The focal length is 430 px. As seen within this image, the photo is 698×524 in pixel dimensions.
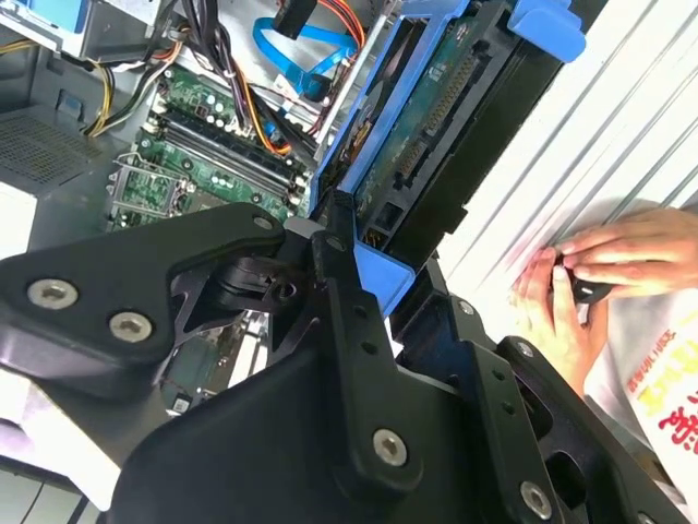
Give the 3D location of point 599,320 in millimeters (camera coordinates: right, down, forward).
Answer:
(288, 69, 490)

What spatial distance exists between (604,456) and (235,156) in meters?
0.39

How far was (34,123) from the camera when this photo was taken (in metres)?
0.37

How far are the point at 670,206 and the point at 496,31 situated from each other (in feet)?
1.60

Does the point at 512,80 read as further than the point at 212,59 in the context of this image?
No

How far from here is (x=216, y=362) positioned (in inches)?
18.35

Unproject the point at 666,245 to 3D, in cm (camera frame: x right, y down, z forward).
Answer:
(31.1, -1.5, 41.6)

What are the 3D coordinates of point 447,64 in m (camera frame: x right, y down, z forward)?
(0.027, -0.053, 0.117)

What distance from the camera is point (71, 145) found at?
377 millimetres

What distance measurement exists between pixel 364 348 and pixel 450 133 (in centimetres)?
6.4

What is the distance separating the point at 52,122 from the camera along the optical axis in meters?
0.39

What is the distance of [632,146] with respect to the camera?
0.44 m

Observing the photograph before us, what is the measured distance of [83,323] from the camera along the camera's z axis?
6.2cm

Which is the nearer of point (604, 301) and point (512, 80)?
point (512, 80)

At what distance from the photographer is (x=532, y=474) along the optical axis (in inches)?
2.74

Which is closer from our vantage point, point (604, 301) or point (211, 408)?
point (211, 408)

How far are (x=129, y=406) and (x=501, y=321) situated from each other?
0.53 metres

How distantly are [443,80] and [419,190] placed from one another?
0.098 ft

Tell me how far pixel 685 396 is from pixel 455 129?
61.6 cm

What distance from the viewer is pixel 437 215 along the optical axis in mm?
125

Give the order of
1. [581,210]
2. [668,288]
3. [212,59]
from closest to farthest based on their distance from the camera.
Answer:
[212,59] < [668,288] < [581,210]

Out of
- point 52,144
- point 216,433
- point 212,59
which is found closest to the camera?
point 216,433

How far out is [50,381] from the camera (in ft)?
0.21
